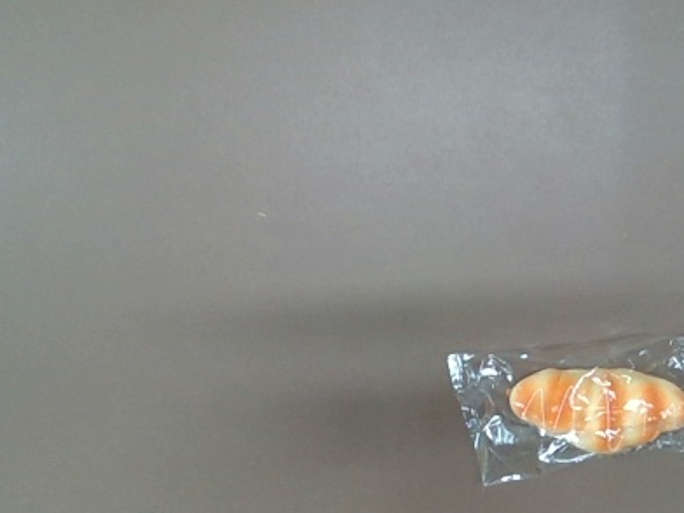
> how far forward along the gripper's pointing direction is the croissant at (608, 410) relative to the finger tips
About 0.317 m.
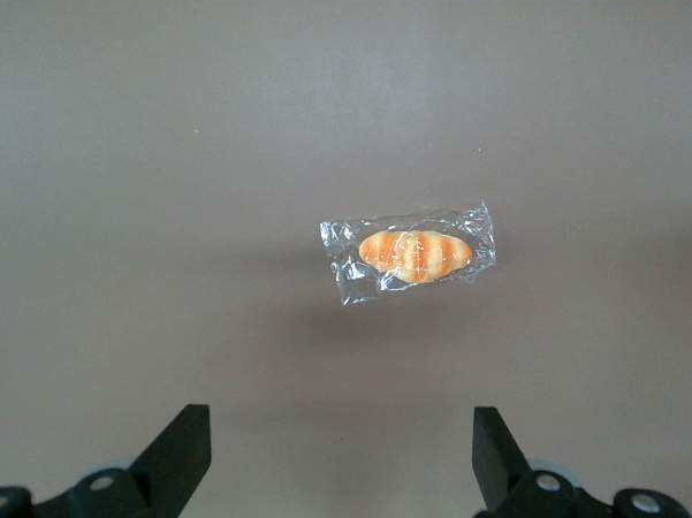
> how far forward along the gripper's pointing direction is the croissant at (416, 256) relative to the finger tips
About 0.358 m.
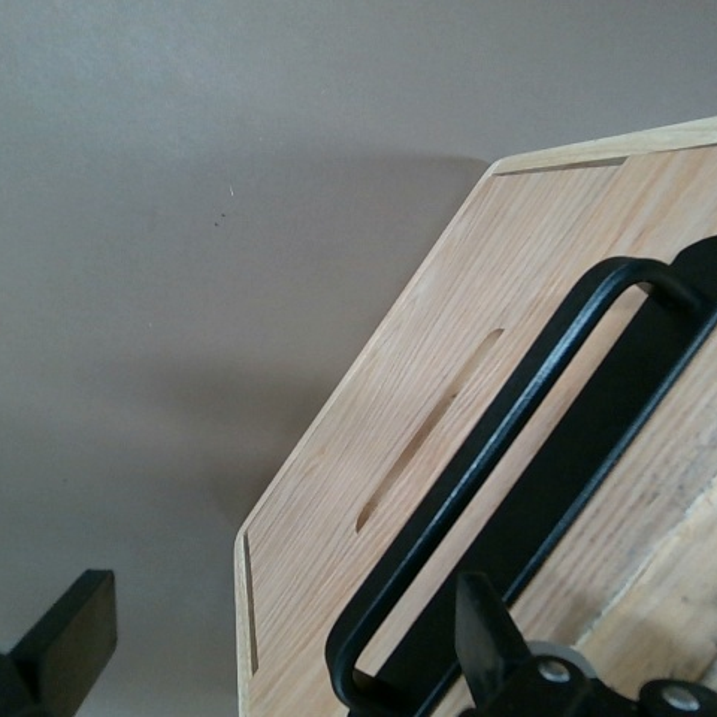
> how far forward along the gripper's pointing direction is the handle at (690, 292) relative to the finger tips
About 0.021 m.
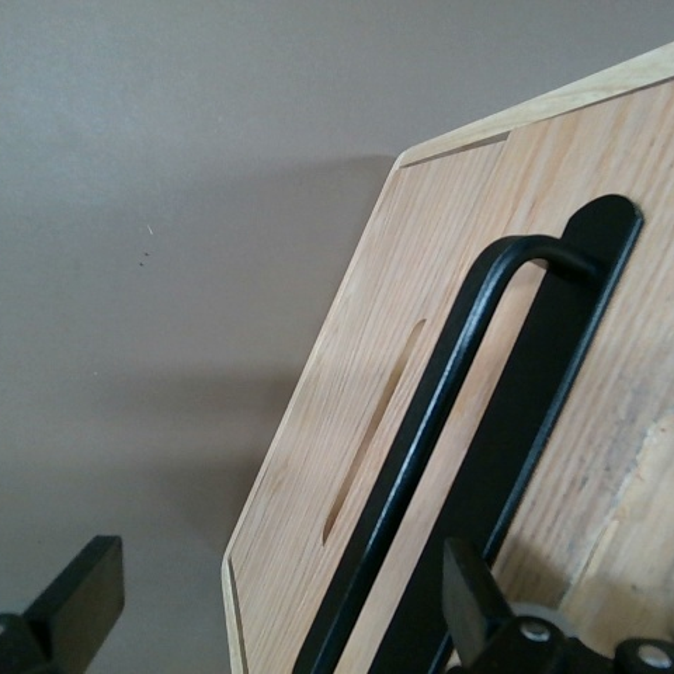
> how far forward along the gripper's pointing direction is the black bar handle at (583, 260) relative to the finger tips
About 0.008 m.
